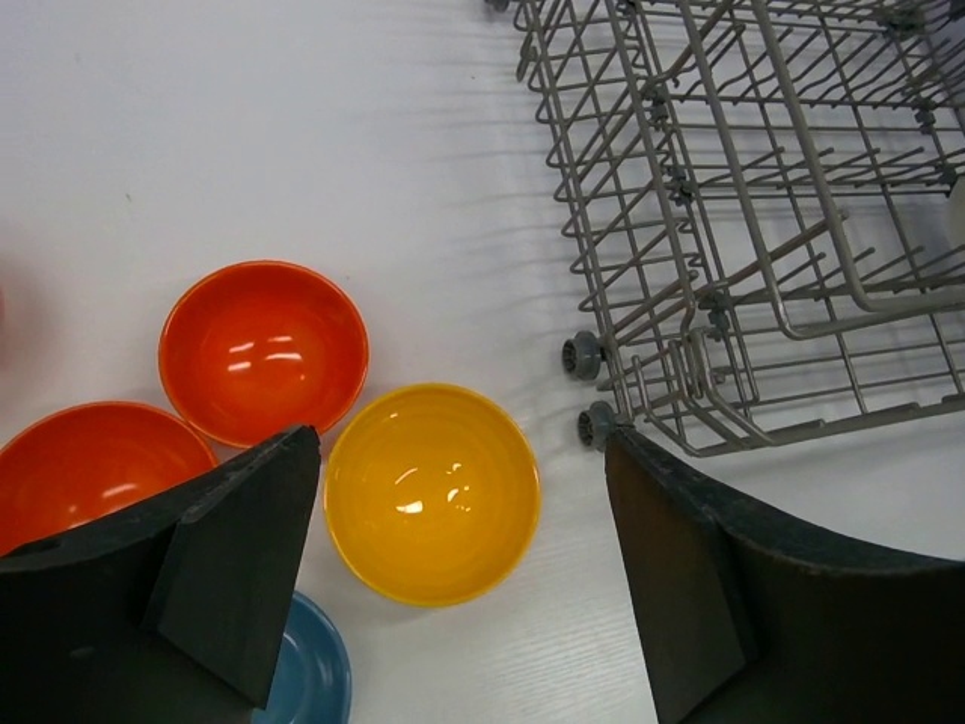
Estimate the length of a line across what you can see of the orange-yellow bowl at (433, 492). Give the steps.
True span: about 12.5 cm
Edge pixels: (431, 383), (431, 607)
Apparent span = 607 - 383 = 224 px
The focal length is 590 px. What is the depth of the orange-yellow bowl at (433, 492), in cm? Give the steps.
Distance = focal length * true span / apparent span = 590 * 12.5 / 224 = 32.9 cm
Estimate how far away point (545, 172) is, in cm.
47.2
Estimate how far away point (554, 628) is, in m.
0.375
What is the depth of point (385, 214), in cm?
42.6
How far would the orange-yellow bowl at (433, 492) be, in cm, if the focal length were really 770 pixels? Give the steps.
Distance = focal length * true span / apparent span = 770 * 12.5 / 224 = 43.0 cm
